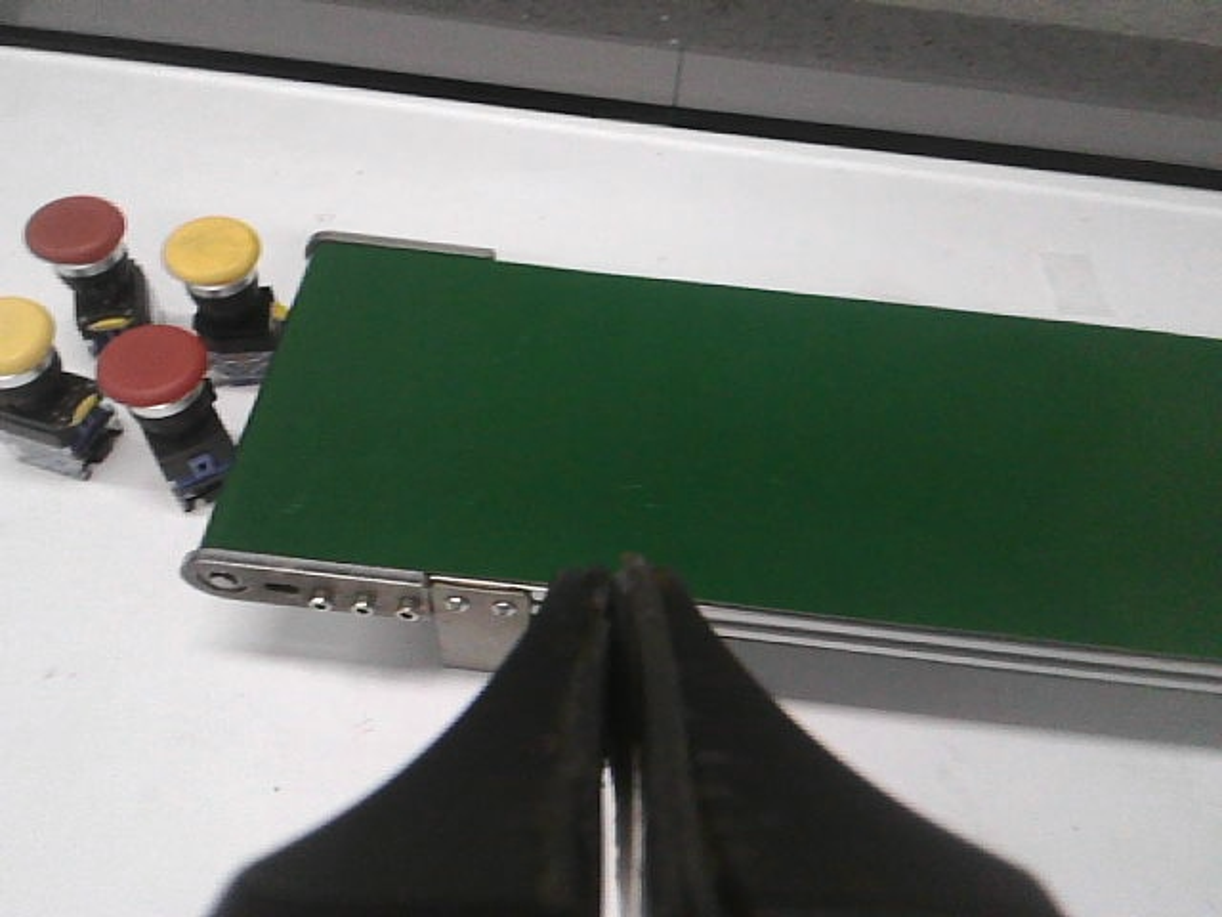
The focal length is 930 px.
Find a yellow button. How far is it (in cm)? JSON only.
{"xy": [210, 249], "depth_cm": 37.9}
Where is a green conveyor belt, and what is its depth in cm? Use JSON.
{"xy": [485, 419], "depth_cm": 34.8}
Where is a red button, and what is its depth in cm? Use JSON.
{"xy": [155, 363], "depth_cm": 34.1}
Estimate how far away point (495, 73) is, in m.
0.568
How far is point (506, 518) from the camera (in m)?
0.323
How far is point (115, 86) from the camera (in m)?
0.553
